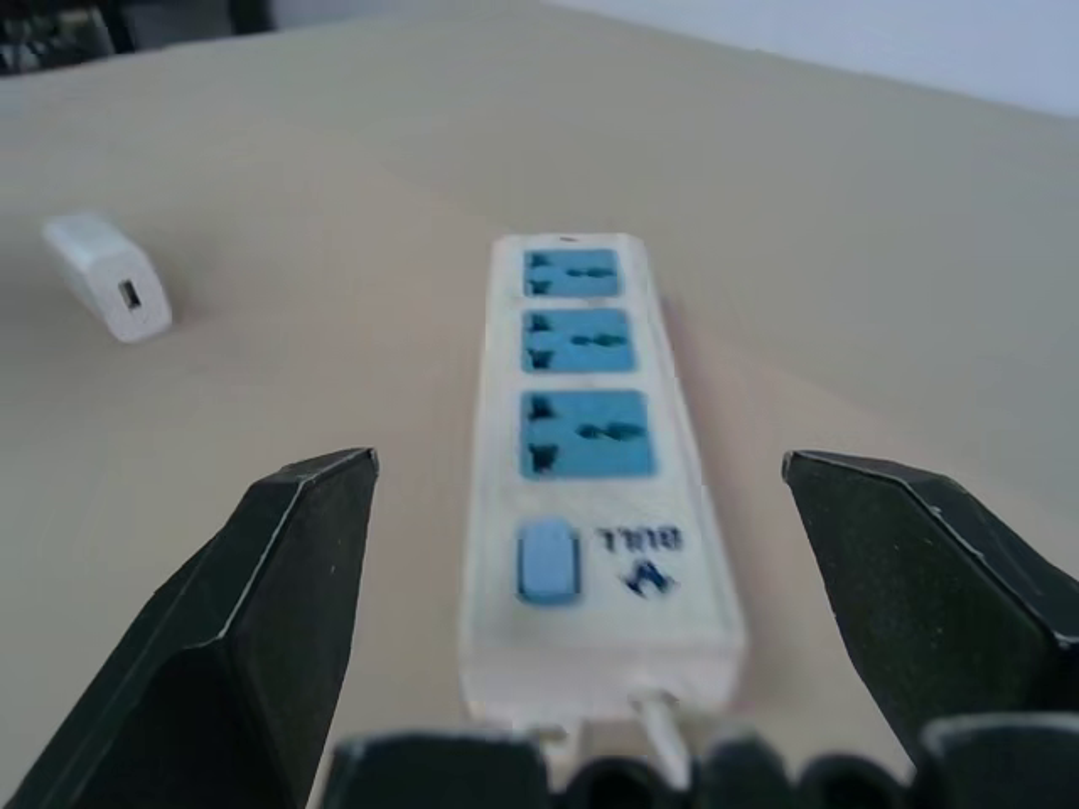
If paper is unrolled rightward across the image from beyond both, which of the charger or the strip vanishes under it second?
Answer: The strip.
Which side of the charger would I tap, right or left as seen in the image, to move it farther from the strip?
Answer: Right.
